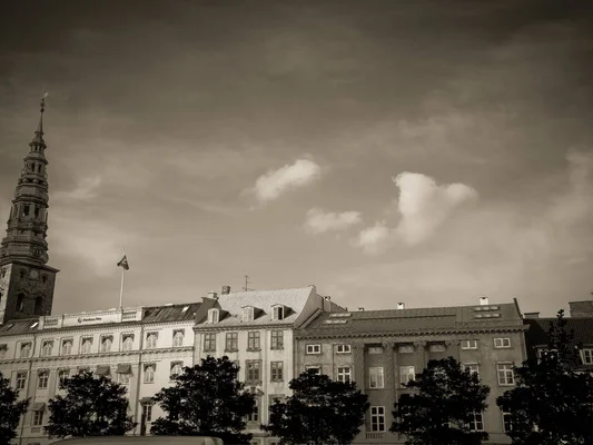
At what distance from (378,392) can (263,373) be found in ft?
36.5

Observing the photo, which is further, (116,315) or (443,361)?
(116,315)

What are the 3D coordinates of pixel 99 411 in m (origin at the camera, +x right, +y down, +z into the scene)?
(-15.53, 14.88, 51.23)

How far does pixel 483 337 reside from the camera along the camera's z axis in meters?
55.5

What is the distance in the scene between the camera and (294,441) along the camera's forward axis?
4588 centimetres

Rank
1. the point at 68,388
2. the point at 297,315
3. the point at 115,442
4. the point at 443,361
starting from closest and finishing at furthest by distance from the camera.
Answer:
the point at 115,442, the point at 443,361, the point at 68,388, the point at 297,315

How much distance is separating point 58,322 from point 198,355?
19061 mm

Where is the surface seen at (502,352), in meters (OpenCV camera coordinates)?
(17.10, 10.79, 54.59)

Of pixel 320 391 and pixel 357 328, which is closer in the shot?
pixel 320 391

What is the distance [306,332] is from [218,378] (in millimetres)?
15155

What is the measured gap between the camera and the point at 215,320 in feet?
214

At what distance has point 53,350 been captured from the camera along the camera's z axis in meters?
70.7

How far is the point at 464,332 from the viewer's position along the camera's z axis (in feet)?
184

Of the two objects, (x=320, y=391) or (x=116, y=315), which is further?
(x=116, y=315)

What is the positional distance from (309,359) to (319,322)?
180 inches

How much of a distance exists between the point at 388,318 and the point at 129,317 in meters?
27.6

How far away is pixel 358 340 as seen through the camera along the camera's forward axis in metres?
58.9

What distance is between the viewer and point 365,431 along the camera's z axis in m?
55.7

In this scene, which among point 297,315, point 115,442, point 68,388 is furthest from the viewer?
point 297,315

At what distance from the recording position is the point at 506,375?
53971 millimetres

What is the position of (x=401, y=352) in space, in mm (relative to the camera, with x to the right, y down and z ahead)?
(9228, 11457, 57828)

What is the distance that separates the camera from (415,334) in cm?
5716

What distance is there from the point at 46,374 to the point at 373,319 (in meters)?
36.1
